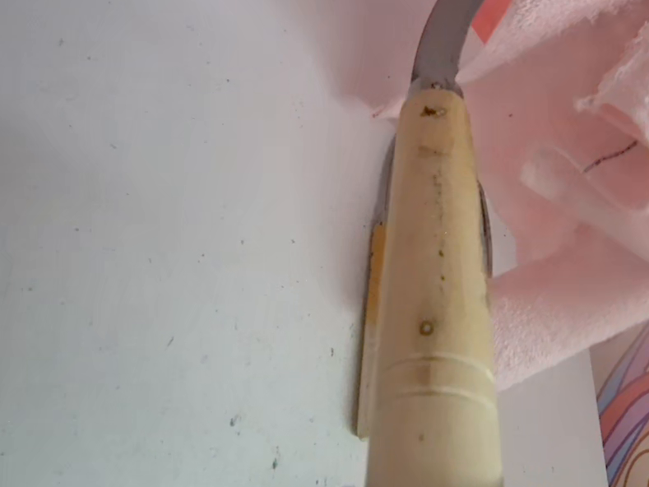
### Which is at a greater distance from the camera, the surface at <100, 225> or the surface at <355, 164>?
surface at <355, 164>

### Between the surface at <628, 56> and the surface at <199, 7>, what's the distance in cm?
20.9

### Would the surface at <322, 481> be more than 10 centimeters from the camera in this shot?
Yes

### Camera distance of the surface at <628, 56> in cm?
21.7

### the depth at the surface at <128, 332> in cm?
22.9

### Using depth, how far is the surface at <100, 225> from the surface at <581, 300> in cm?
22.4

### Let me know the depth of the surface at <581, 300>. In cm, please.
27.1

